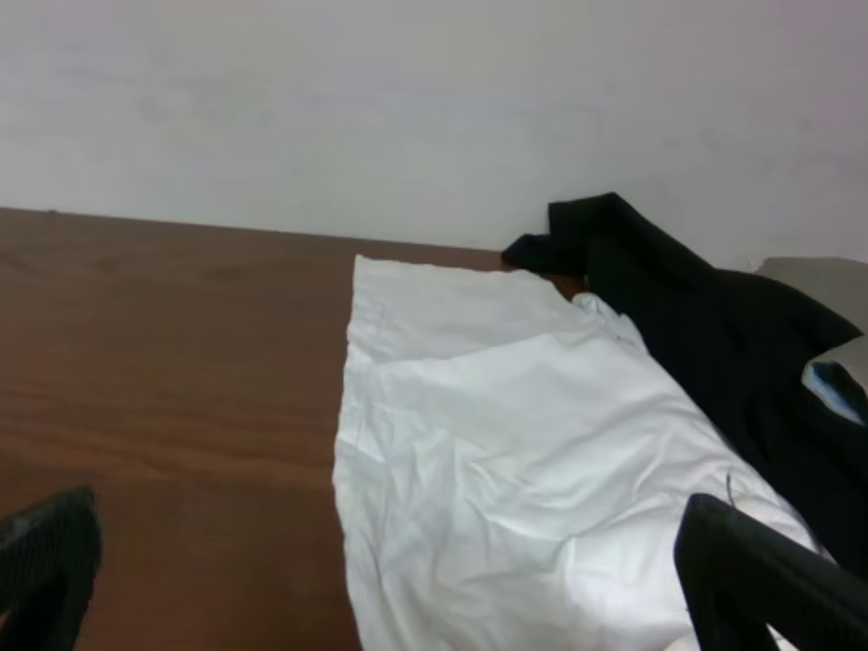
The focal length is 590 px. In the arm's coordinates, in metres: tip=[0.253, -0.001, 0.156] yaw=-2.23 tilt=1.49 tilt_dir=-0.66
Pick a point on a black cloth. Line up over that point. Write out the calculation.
Black cloth: pixel (733, 328)
Going straight down, the gripper lands: below the picture
Offset right in the picture ≈ 0.253 m
Offset up in the picture ≈ 0.306 m
Picture right, in the arm's axes = (cos(yaw), sin(yaw)) = (cos(-2.23), sin(-2.23)) = (-0.612, -0.790)
Picture up, in the arm's axes = (-sin(yaw), cos(yaw)) = (0.790, -0.612)
Move = offset right × picture right + offset up × picture up = 0.253 × (-0.612, -0.790) + 0.306 × (0.790, -0.612) = (0.087, -0.387) m
Target = tip + move = (0.253, -0.001) + (0.087, -0.387) = (0.340, -0.388) m
Distance to move = √(0.087² + (-0.387)²) = 0.397 m
Lined up before moving (within 0.02 m)? 0.397 ≥ 0.02, so no
